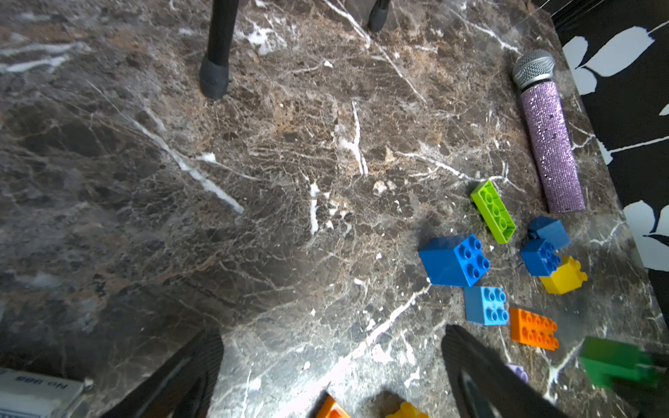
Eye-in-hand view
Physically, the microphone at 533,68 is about 9.1 in in length.
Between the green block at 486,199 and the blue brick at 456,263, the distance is 4.7 in.
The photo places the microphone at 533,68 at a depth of 14.0 in.
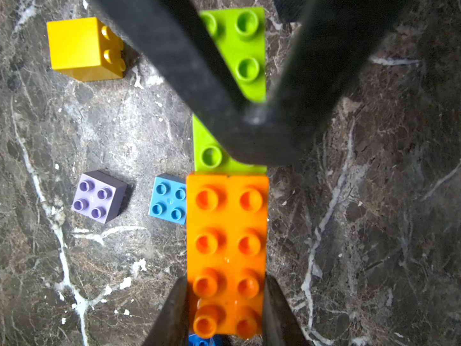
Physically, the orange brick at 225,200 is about 2.4 in in length.
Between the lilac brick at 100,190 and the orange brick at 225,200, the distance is 5.5 in.
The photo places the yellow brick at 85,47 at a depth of 6.2 in.
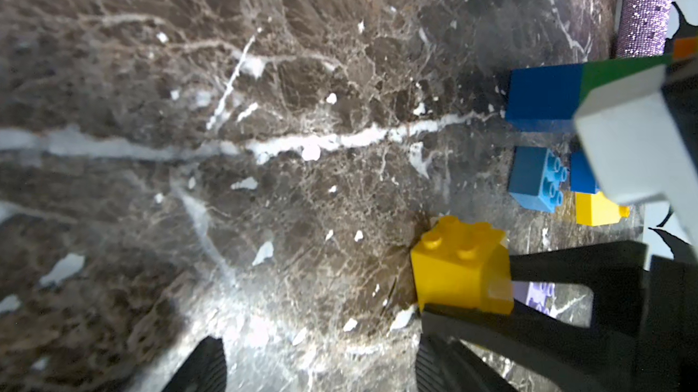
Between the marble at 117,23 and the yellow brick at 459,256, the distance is 5.8 in.
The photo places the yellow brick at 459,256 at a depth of 6.1 in.
